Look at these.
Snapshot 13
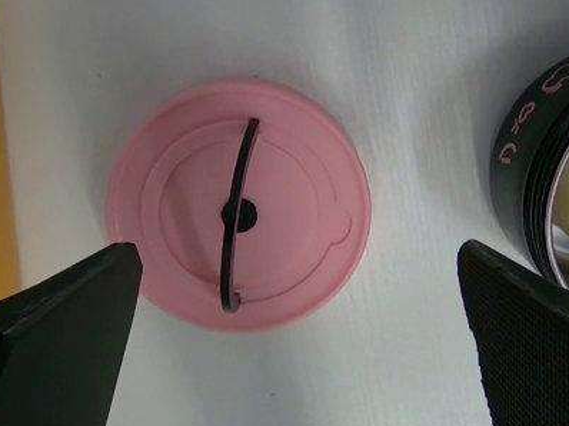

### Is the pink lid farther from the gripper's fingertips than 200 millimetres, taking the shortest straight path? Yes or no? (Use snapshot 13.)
no

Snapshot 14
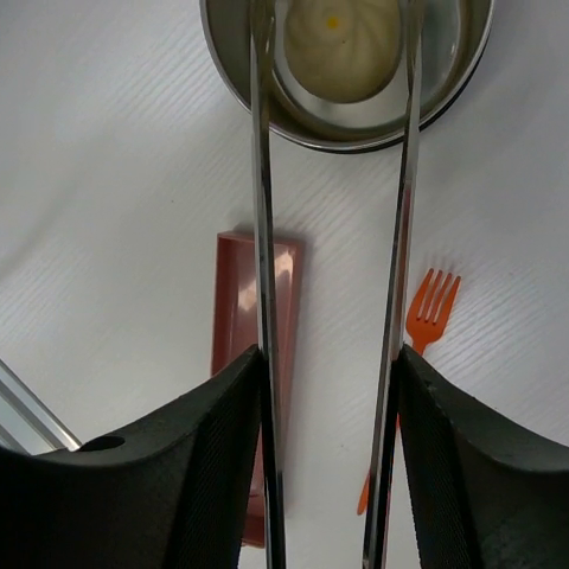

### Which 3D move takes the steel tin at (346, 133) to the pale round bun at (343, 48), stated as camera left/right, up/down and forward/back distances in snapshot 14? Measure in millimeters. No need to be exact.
left: 2, up: 25, back: 41

